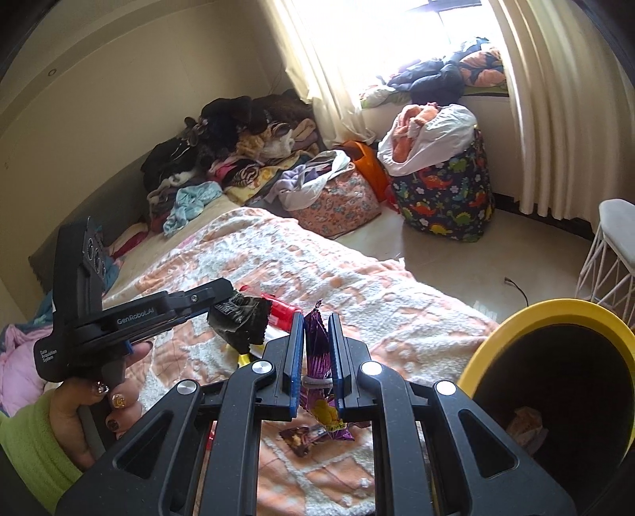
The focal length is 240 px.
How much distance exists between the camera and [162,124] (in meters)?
1.686

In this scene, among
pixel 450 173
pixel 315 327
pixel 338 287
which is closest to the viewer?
pixel 315 327

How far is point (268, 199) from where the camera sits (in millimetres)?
1534

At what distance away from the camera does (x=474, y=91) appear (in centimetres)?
77.1

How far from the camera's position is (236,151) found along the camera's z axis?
1476 mm

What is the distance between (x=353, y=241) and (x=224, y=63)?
223.5 cm

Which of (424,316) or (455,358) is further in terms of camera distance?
(424,316)

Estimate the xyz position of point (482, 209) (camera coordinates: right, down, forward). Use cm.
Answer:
(74.5, -23.0, 89.2)

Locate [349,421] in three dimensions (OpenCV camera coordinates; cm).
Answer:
(1.1, 5.4, 6.8)

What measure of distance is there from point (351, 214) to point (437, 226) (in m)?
0.509

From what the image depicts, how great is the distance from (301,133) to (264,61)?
1.239 metres

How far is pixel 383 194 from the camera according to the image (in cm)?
151.8

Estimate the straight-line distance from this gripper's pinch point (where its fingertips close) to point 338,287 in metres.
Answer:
0.210

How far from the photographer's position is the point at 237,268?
47.2cm

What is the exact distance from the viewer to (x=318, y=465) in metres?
0.161

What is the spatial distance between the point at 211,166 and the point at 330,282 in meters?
1.504

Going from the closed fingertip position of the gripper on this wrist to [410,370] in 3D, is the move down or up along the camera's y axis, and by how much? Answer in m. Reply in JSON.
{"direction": "down", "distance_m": 0.072}

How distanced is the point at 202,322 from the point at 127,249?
5.217 feet

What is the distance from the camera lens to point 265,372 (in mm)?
75

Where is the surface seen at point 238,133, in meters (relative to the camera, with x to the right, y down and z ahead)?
(-0.531, -0.866, 1.446)

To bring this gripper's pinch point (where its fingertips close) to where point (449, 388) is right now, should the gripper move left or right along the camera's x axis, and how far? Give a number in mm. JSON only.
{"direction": "right", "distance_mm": 43}

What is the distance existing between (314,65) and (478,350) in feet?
5.685

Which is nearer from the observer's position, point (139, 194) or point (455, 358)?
point (455, 358)

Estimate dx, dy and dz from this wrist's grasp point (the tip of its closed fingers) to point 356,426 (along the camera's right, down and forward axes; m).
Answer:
(0.035, 0.113, 0.052)

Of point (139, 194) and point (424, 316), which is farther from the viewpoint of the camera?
point (139, 194)

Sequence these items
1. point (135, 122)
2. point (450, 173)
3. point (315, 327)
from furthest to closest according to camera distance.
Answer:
1. point (135, 122)
2. point (450, 173)
3. point (315, 327)

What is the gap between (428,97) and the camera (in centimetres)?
94.9
